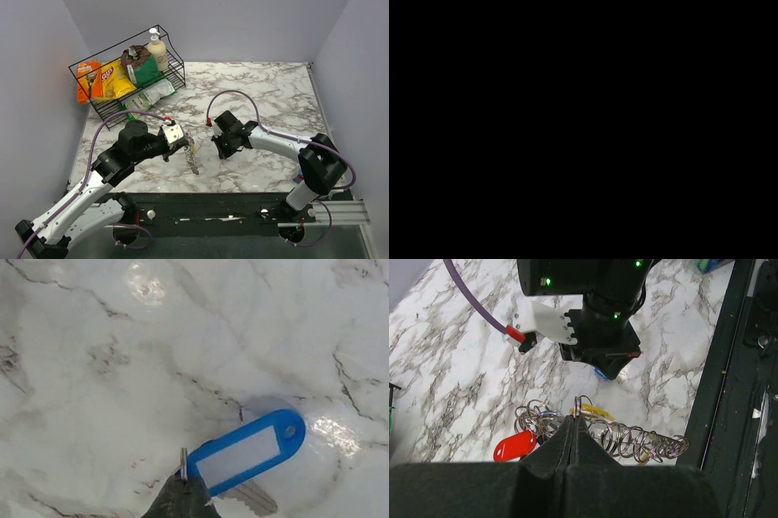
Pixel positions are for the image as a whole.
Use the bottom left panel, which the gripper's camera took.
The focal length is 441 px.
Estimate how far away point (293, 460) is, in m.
0.170
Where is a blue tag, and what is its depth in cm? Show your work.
Location: (247, 452)
Endpoints: (236, 430), (258, 475)
Apparent span = sqrt((258 - 236)**2 + (475 - 430)**2) = 50 px
Real span ~ 2.0 cm
Depth = focal length * real span / apparent span = 441 * 2.0 / 50 = 17.6 cm
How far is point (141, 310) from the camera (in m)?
0.153
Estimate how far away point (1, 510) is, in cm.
20.9
